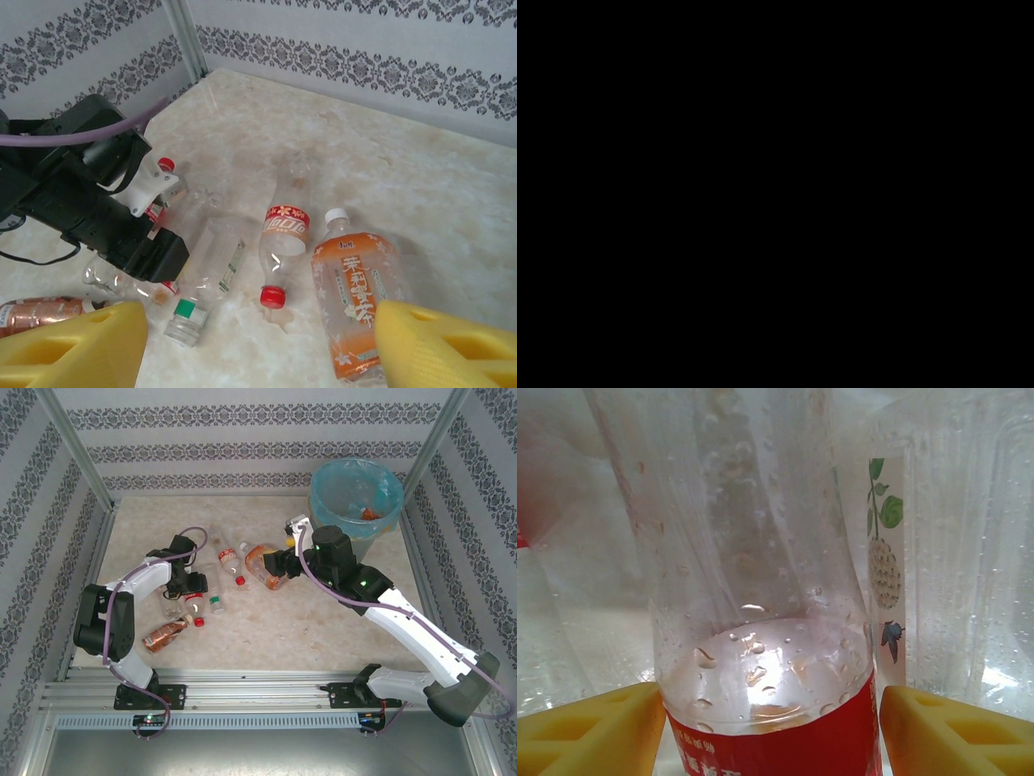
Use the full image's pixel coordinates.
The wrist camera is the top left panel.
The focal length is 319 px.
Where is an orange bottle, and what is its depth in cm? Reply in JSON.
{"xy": [353, 302], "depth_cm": 31.8}
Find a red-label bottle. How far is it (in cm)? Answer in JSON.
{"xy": [282, 234], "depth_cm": 41.4}
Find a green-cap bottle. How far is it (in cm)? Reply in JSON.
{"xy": [211, 275], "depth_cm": 40.6}
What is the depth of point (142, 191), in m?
0.359
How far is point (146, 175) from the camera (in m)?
0.376
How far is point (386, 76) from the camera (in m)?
0.561
